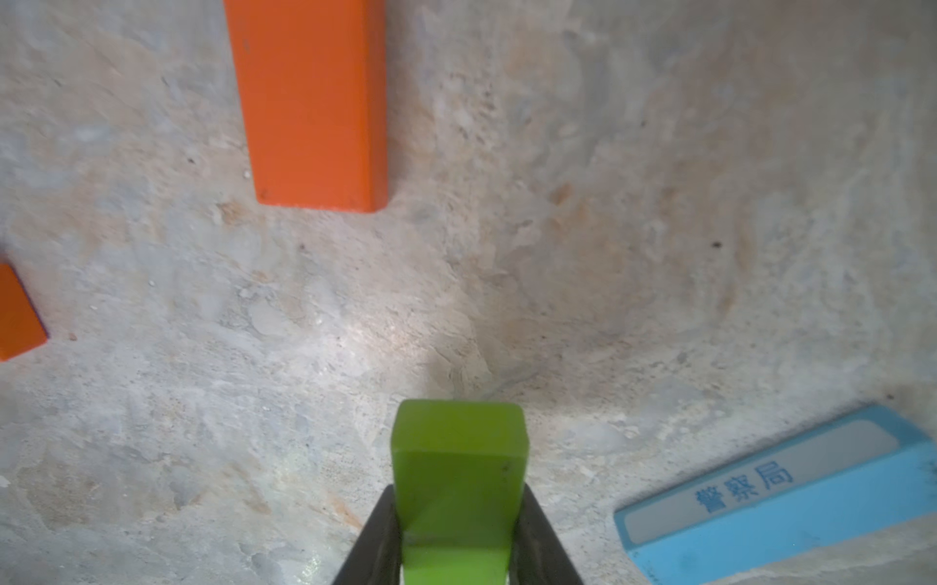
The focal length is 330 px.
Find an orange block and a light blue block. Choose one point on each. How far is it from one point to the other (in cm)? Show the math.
Orange block: pixel (307, 47), depth ~ 6.6 cm
Light blue block: pixel (769, 520), depth ~ 10.3 cm
Difference across the image ~ 17.0 cm
Depth difference = 10.3 - 6.6 = 3.7 cm
Total distance = sqrt(difference across the image**2 + depth difference**2) = sqrt(17.0**2 + 3.7**2) = 17.4 cm
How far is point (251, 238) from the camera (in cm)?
10.1
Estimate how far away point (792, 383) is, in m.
0.10
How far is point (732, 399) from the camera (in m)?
0.10
